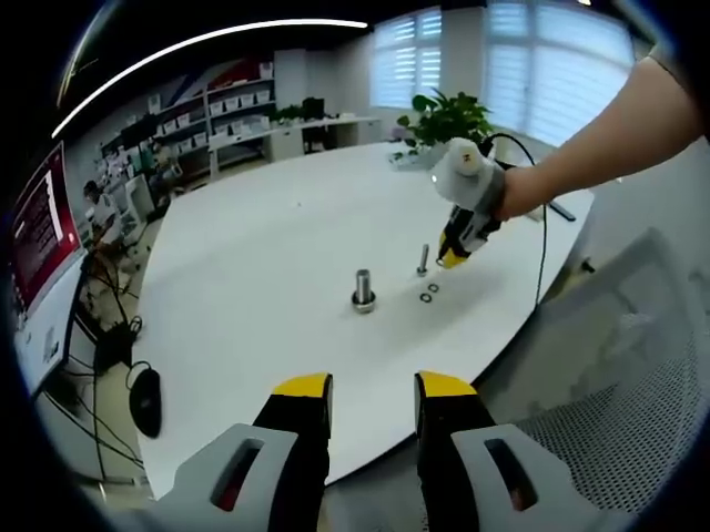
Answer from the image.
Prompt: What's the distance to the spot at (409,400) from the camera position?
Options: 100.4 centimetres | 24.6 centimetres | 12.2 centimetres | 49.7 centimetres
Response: 24.6 centimetres

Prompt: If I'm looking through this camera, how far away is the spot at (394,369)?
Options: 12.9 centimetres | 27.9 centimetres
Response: 27.9 centimetres

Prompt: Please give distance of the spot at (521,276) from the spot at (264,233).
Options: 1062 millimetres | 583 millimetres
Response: 583 millimetres

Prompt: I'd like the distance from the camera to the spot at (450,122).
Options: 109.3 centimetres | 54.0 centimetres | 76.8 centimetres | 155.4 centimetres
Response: 76.8 centimetres

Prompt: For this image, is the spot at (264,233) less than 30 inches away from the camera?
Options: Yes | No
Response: Yes

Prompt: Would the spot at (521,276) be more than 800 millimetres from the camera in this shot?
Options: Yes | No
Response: No

